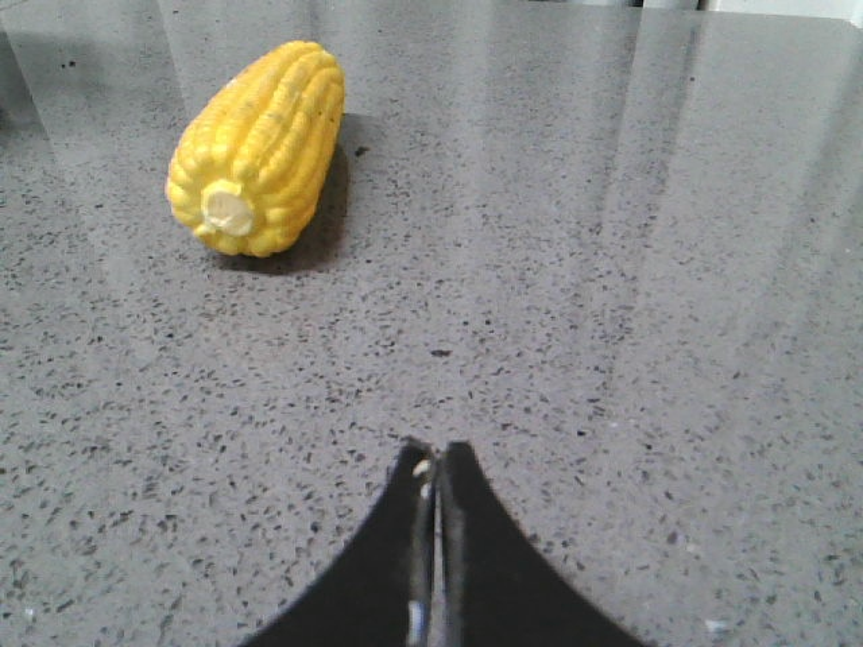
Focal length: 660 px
Prompt: Does the TCP fall short of the bright yellow corn cob after 7 inches along its heading? Answer yes or no.
Response: no

Prompt: Tell me whether the bright yellow corn cob is above or below the gripper axis in the wrist view, and how far.
Response: 1.7 inches up

Prompt: You're trying to reach the bright yellow corn cob. Move left or right?
Response: left

